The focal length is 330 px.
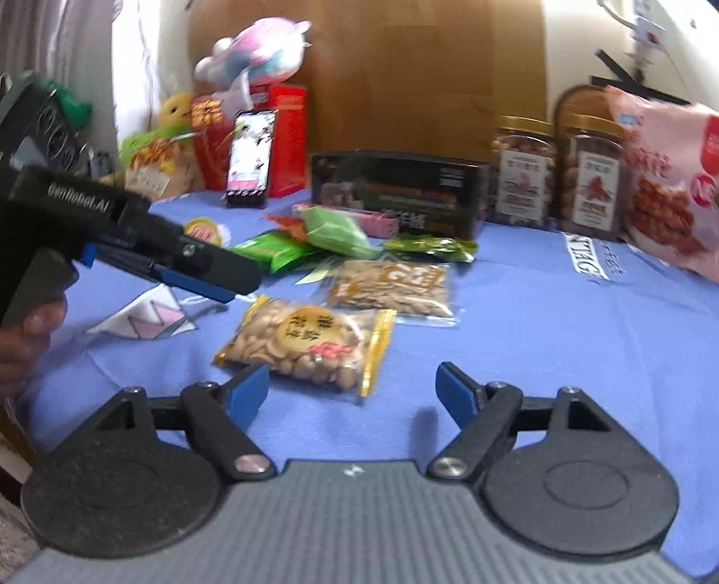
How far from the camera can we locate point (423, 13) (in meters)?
0.39

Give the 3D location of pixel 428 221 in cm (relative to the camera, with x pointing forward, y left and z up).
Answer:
(33.9, -8.0, 7.1)

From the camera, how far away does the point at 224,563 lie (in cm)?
3.1

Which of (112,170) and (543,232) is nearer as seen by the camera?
(543,232)

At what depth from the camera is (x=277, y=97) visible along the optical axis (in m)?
0.46

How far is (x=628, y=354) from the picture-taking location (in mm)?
165

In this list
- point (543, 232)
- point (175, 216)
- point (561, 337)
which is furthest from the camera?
point (175, 216)

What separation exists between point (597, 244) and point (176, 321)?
1.455ft

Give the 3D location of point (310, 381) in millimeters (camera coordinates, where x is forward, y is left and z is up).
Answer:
(170, 21, -48)

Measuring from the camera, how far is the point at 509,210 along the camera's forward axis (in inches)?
16.00

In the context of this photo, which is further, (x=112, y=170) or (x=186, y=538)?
(x=112, y=170)

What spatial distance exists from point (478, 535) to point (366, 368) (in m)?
0.13

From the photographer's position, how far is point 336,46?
18.80 inches

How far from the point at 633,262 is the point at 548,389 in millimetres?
269

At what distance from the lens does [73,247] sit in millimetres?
118

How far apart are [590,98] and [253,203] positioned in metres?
0.55

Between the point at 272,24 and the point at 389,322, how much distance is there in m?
0.53

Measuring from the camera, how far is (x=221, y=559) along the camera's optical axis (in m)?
0.03

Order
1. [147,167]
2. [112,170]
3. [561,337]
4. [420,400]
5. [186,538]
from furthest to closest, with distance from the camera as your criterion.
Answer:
1. [112,170]
2. [147,167]
3. [561,337]
4. [420,400]
5. [186,538]

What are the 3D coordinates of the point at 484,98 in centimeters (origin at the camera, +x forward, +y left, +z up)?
(43.1, -20.7, 29.9)

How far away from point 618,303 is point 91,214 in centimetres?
34.4

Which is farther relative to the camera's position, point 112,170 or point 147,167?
point 112,170

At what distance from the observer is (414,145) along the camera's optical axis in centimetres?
51.9
